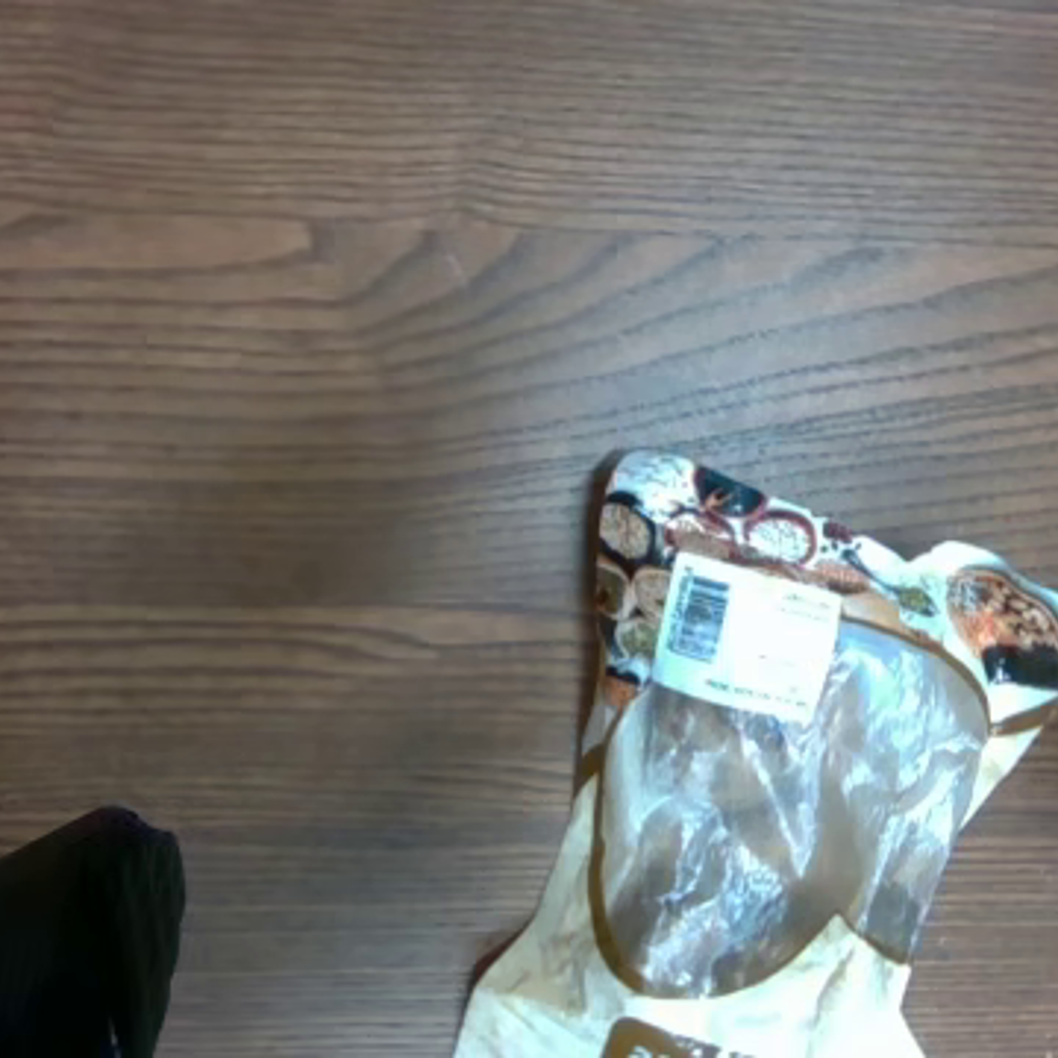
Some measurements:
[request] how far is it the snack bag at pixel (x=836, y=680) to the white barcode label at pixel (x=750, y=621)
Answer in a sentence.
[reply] It's about 3.0 cm.
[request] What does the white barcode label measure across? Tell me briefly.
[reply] 4.7 cm or so.
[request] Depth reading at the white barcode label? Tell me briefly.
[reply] Around 27.1 cm.
